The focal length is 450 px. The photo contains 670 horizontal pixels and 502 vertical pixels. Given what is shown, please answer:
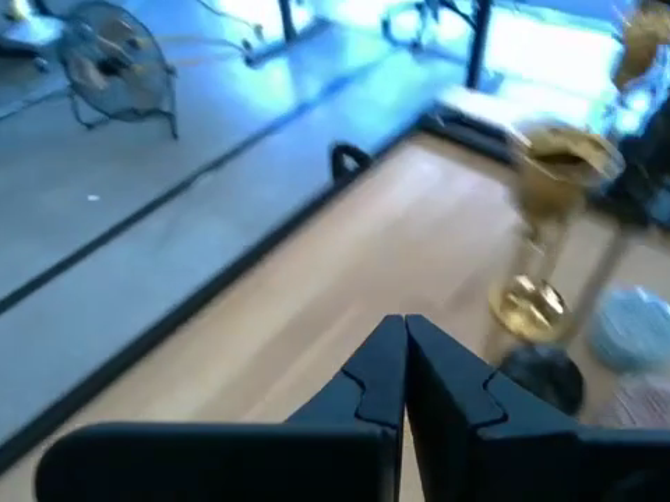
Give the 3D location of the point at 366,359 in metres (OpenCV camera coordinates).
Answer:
(0.006, 0.019, 0.079)

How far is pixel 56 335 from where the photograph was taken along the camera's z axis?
1.630m

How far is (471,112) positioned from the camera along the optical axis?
2.798 ft

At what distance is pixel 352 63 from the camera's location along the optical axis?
9.584 feet

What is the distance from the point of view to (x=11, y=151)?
244.4cm

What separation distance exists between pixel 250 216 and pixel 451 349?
77.08 inches

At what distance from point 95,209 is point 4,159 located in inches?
29.09

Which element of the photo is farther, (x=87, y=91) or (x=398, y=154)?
(x=87, y=91)

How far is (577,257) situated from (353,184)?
35.6 centimetres

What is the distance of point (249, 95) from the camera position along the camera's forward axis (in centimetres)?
272.6

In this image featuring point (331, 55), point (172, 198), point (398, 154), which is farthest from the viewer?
point (331, 55)

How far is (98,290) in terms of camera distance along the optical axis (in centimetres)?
176.0

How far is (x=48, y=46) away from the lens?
305.1 cm

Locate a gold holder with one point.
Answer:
(543, 209)

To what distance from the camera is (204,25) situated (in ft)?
11.244

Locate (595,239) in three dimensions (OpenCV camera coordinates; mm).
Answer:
(378, -17, 633)

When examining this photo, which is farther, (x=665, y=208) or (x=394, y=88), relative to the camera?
(x=394, y=88)

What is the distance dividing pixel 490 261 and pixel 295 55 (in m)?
2.816
